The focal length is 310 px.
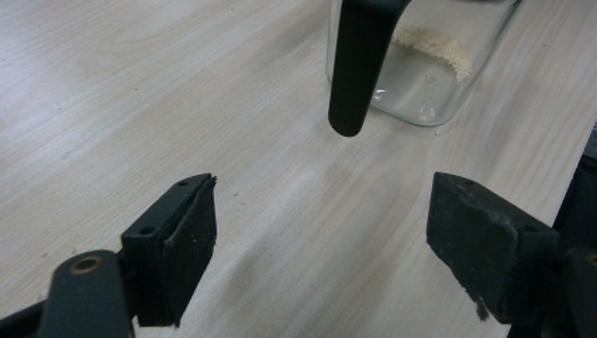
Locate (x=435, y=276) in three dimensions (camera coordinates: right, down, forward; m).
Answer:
(0.054, 0.042, 0.118)

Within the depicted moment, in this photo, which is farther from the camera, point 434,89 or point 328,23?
point 328,23

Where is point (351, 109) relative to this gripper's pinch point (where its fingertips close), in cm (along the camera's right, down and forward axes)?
(1.1, -3.0, 1.0)

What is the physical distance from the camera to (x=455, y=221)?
0.272ft

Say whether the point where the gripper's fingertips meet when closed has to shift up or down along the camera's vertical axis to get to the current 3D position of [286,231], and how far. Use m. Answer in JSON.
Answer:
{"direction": "down", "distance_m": 0.020}

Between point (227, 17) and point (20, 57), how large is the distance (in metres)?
0.14

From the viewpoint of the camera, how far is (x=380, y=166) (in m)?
0.15

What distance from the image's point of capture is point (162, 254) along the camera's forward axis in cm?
6.3

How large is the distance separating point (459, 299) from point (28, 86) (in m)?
0.25

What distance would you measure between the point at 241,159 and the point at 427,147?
0.09m

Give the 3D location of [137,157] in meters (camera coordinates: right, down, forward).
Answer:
(-0.080, -0.006, 0.151)

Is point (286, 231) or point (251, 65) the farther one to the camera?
point (251, 65)

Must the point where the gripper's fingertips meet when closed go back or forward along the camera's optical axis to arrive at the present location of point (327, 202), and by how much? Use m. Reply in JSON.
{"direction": "forward", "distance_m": 0.024}

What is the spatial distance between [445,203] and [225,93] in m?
0.13

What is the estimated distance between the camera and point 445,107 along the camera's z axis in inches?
6.29

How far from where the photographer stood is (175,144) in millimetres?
155

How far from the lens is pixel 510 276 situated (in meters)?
0.06

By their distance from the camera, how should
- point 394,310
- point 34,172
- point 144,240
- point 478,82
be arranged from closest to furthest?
point 144,240 → point 394,310 → point 34,172 → point 478,82

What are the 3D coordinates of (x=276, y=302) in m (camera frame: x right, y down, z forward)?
(-0.008, 0.051, 0.115)

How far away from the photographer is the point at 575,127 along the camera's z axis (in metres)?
0.15

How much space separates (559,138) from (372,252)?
0.12 metres

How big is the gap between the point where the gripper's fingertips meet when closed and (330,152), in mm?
42

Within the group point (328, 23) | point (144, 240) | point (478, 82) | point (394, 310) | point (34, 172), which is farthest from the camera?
point (328, 23)

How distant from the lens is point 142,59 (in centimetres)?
19.2

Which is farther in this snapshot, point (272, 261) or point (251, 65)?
point (251, 65)

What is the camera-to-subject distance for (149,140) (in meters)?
0.16
